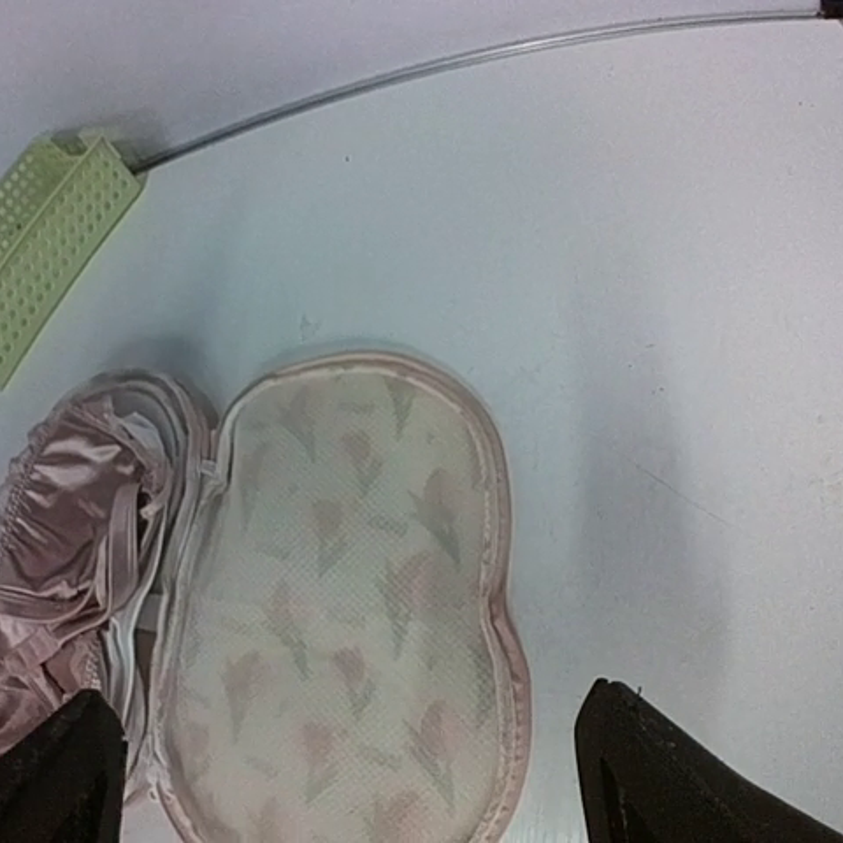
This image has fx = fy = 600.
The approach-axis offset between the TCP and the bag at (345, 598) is 7 inches.
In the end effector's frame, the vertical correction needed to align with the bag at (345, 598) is 5 inches down.
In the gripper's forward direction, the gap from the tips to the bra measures 8 inches.
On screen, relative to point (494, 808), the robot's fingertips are higher.
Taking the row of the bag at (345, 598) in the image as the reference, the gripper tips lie below it.
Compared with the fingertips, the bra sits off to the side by 7 inches to the left.
